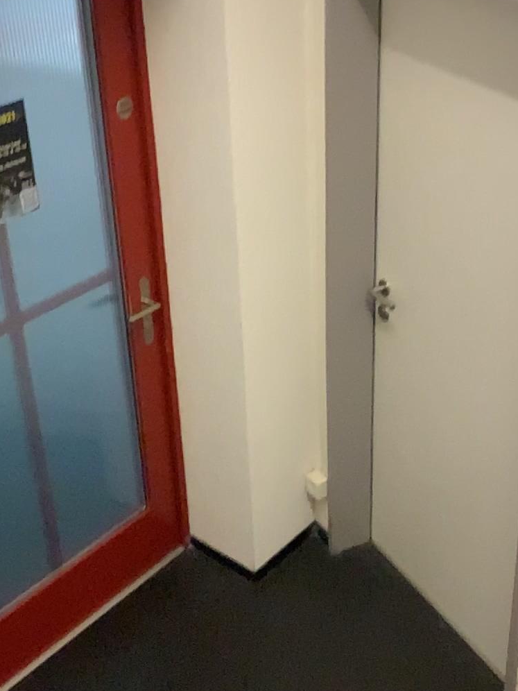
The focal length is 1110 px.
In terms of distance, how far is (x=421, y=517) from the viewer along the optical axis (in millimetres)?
3462

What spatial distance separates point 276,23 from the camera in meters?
2.94

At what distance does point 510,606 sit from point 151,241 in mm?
1425

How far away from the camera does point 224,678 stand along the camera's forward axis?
3.34 meters

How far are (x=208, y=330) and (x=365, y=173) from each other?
0.66 metres

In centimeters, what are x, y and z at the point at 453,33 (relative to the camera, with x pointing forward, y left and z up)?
(268, -47, 76)

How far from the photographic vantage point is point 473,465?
312 centimetres

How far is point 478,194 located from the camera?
2.77 m

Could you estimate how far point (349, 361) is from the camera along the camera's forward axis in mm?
3464

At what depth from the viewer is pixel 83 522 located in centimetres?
351

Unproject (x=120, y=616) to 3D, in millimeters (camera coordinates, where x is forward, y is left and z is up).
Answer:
(3575, 446, -871)

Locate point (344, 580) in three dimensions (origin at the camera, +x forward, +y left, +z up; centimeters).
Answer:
(368, -28, -78)

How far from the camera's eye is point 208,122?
2.93 meters

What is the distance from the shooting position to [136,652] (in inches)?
135
